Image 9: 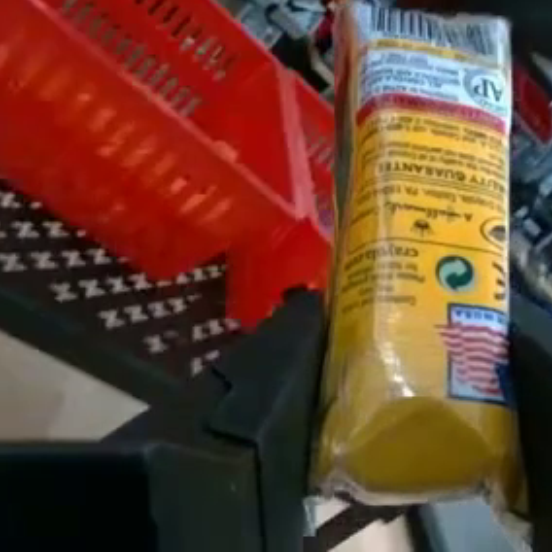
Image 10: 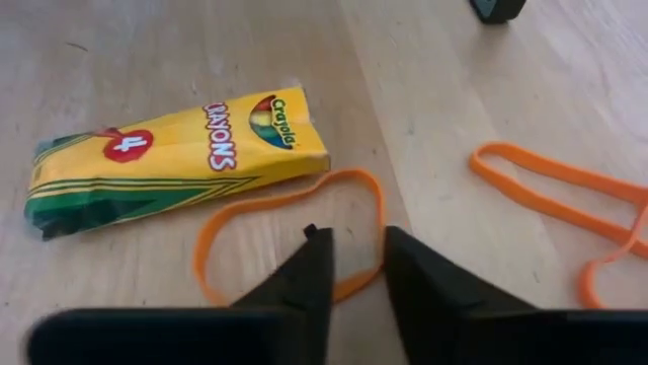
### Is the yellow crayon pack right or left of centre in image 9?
right

